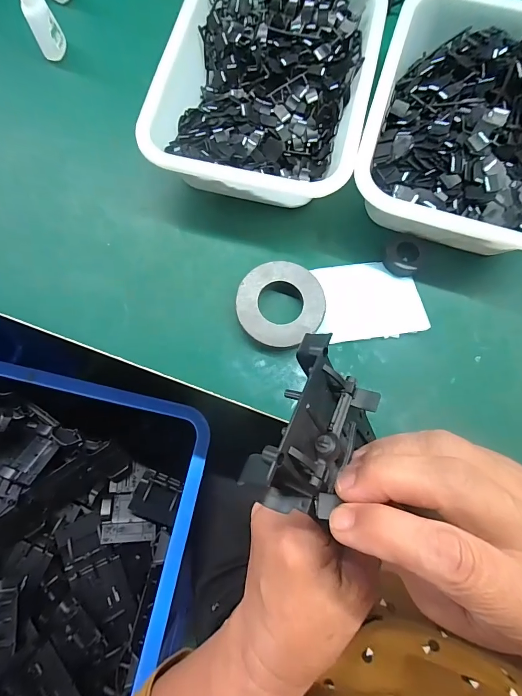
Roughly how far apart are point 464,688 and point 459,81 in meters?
0.47

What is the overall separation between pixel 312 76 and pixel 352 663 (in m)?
0.50

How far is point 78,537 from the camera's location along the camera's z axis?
0.49 metres

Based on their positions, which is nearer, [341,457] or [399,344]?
[341,457]

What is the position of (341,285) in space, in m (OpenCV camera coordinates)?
(0.075, -0.059, 0.330)

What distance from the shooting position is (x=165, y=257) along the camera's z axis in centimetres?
32.7

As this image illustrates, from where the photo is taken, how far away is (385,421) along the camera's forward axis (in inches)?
11.92

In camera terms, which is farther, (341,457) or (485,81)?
(485,81)

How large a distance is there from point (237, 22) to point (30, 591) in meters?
0.74

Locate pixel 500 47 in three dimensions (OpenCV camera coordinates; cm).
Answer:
(21.2, -26.8, 31.0)

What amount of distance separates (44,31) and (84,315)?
31.6 centimetres

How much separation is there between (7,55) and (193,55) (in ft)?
0.81

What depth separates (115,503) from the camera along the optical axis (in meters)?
0.51

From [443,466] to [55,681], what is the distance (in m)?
0.59

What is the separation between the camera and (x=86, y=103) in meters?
0.37

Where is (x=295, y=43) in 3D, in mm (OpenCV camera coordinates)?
(33, -296, 327)

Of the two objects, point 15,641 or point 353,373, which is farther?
point 15,641

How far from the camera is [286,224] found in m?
0.33

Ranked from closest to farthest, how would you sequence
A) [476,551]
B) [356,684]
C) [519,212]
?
[476,551]
[356,684]
[519,212]

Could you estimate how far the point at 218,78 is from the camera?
34.2 cm

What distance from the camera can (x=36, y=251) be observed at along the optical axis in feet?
1.05

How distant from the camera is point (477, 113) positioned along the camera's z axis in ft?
0.96

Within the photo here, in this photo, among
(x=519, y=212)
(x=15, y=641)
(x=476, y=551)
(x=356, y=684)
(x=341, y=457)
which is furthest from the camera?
(x=15, y=641)
